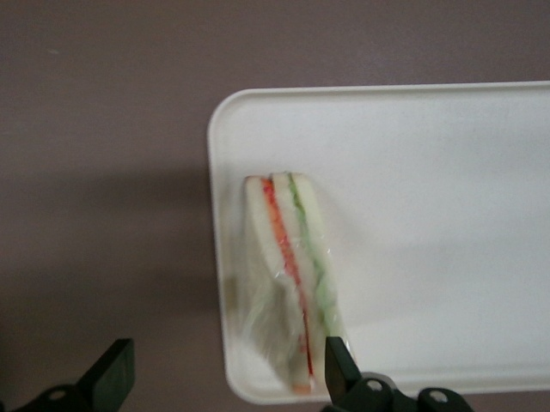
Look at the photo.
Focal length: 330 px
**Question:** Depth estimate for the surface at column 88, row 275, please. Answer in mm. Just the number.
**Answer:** 279

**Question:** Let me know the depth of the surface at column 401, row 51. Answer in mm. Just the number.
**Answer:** 250

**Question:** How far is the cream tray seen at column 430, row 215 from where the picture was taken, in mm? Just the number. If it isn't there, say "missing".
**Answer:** 276

